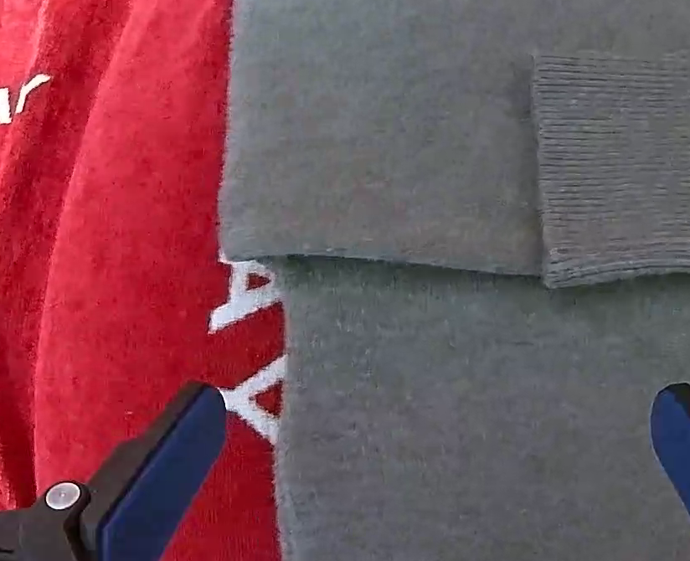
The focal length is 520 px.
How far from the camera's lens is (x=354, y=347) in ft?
0.54

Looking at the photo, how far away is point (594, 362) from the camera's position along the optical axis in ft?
0.48

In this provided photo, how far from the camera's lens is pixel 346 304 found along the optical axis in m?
0.17

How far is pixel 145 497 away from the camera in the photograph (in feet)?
0.26

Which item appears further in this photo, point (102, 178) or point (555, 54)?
point (102, 178)

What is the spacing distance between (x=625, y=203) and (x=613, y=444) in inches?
3.07

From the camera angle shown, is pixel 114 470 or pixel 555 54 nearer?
pixel 114 470

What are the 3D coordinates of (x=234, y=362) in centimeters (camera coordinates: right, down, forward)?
(-4.2, 3.1, 18.9)

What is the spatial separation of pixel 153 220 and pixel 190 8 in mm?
113

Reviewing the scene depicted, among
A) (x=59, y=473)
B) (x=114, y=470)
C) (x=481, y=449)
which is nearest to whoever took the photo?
(x=114, y=470)

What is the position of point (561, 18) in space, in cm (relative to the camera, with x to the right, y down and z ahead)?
(8.1, -10.1, 16.6)

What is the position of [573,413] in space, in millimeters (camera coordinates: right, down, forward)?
(71, 44, 148)

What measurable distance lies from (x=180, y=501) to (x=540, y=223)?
0.409 ft

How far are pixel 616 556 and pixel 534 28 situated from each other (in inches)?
7.61

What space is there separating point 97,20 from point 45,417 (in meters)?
0.23

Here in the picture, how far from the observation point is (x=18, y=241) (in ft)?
0.80

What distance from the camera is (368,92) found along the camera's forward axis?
0.571ft

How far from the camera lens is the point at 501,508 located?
148 mm

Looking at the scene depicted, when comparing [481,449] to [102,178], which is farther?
[102,178]

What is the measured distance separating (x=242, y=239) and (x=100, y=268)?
9.7 centimetres

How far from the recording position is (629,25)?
15.9 centimetres

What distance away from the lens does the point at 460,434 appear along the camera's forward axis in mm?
154

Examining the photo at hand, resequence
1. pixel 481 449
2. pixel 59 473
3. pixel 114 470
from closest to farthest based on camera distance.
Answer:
1. pixel 114 470
2. pixel 481 449
3. pixel 59 473
